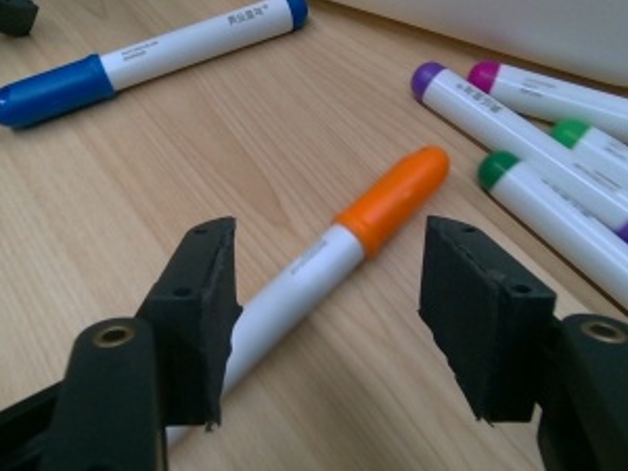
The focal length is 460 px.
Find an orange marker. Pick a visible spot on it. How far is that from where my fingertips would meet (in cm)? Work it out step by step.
Where the fingertips would meet: at (327, 255), depth ≈ 11.2 cm
Orange marker: at (369, 222), depth ≈ 14.5 cm
Ahead = object depth − fingertip depth = 14.5 − 11.2 = 3.3 cm
Right of the fingertips ≈ 1.6 cm
Down from the fingertips ≈ -0.8 cm
Total distance = √(ahead² + right² + down²) = √(3.3² + 1.6² + (-0.8)²) = 3.8 cm
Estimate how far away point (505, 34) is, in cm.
17.3
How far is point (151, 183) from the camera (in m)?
0.170
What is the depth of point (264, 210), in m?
0.162
